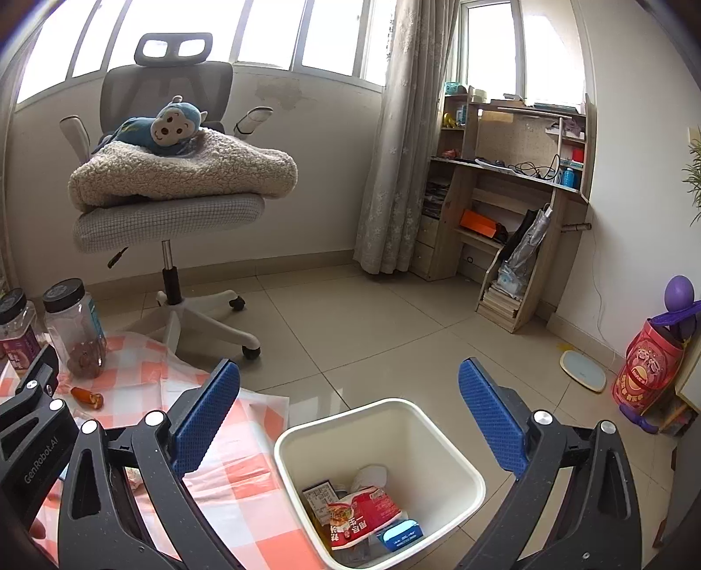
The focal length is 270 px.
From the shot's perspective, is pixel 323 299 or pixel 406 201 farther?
pixel 406 201

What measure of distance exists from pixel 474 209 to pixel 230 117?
1470 mm

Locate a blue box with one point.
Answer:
[400, 535]

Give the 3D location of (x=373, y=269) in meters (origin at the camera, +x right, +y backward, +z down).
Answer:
(0.118, -1.429, -0.091)

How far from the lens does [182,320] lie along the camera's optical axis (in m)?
0.725

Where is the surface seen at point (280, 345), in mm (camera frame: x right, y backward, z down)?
(-241, -894, 200)

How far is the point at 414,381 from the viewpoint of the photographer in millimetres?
810

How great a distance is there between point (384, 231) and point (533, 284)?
2.564 feet

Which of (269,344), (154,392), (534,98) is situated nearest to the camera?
(154,392)

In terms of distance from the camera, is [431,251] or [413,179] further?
[431,251]

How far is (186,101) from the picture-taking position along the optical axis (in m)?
0.669

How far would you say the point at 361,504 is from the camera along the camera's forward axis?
344mm

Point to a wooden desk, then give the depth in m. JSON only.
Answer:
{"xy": [516, 210], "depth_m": 1.247}

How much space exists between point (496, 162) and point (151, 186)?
1437mm

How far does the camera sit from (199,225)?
47.5cm

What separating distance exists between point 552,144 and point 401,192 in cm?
96.7

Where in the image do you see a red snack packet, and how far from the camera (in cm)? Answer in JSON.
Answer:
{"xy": [361, 517], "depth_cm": 33.0}

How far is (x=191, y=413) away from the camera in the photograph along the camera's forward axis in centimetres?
7.1

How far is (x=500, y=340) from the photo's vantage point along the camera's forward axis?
106.0cm

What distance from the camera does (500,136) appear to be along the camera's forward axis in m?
1.312

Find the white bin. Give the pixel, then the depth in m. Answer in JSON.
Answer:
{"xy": [442, 443], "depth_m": 0.323}
